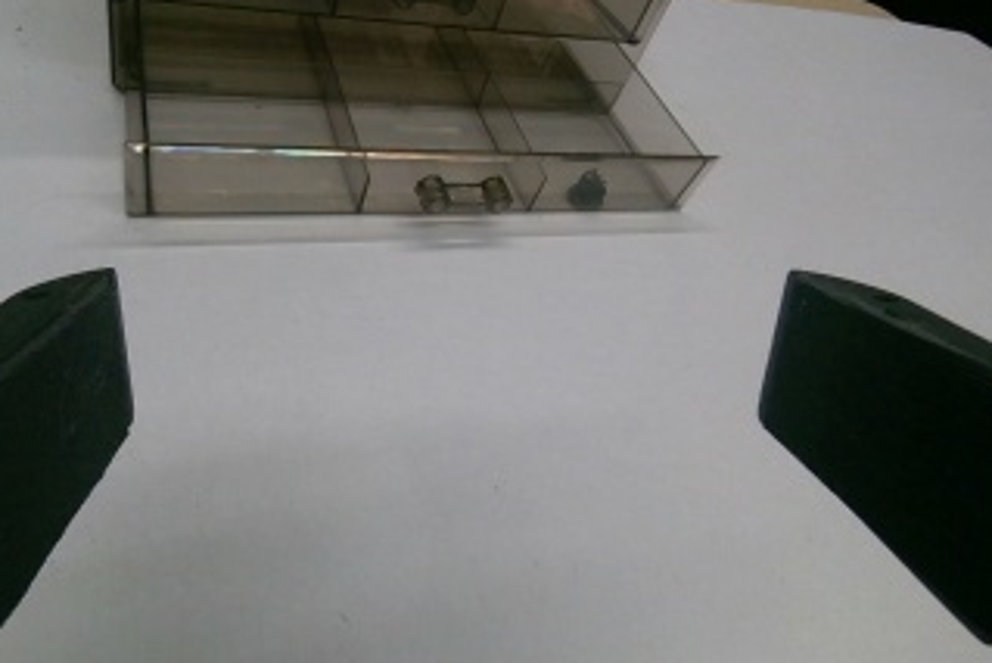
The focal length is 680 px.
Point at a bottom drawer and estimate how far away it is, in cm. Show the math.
Pixel: (303, 113)
Edges: (129, 108), (663, 108)
Apparent span = 663 − 129 = 534 px
True span ≈ 22.5 cm
Depth = focal length × true span ÷ apparent span = 680 × 22.5 ÷ 534 = 28.7 cm
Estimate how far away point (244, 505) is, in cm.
16.8
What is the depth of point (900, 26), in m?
0.564
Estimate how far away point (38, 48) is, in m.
0.270
